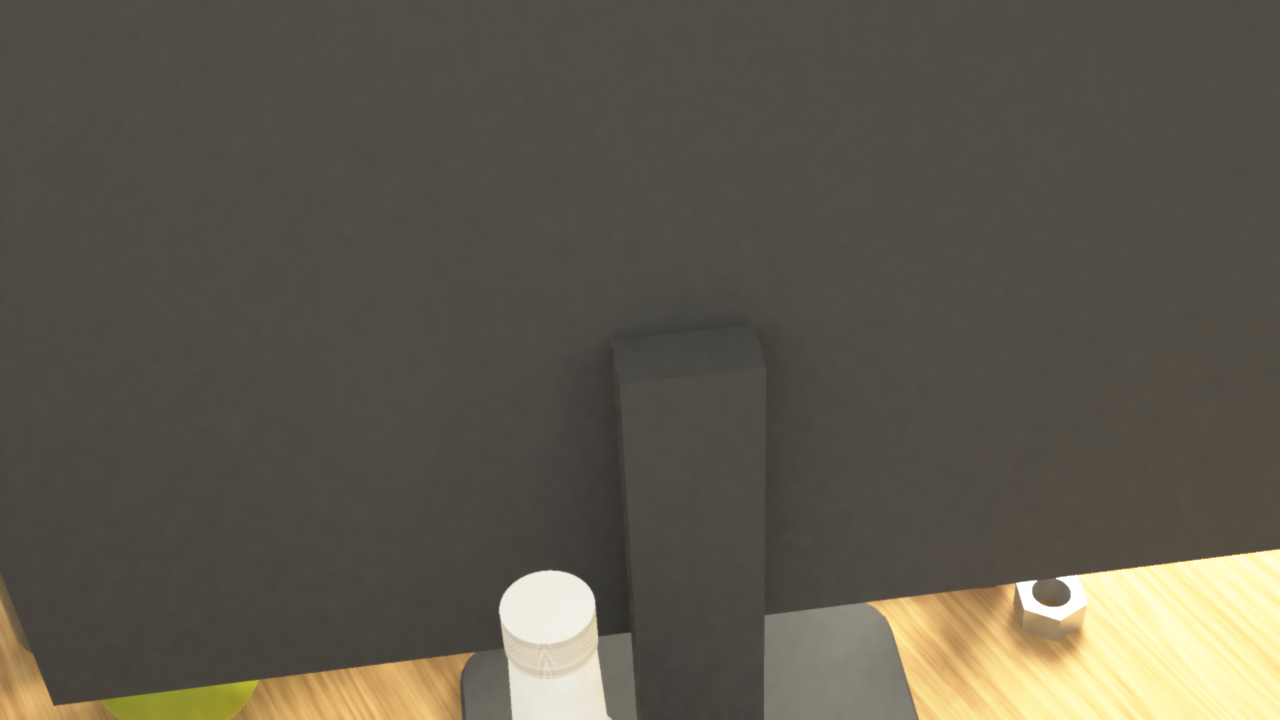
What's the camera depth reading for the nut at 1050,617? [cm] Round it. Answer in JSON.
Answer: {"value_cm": 94}
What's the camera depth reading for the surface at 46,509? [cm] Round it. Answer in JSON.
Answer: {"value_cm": 73}
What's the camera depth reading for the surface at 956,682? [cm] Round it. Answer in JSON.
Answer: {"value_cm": 93}
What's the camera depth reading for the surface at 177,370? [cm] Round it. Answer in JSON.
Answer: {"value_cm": 70}
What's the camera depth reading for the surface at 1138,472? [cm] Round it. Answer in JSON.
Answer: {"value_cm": 80}
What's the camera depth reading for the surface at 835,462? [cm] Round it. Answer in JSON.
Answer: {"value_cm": 77}
